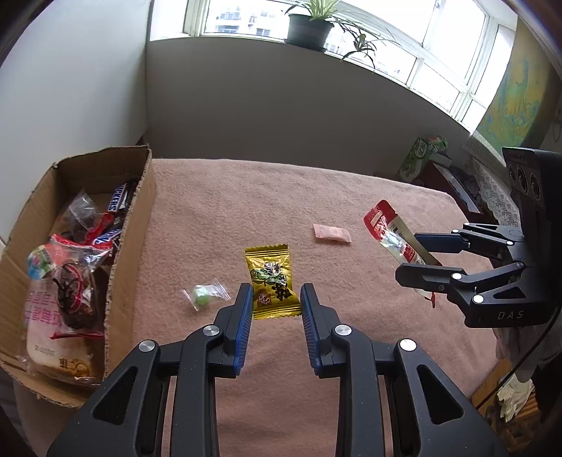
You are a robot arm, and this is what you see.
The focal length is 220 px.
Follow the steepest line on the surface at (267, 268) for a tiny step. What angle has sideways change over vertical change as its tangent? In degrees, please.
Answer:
80°.
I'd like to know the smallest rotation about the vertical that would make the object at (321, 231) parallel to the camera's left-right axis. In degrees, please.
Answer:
2°.
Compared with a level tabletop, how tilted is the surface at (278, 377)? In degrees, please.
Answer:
0°.
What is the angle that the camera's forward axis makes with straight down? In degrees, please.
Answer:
42°.
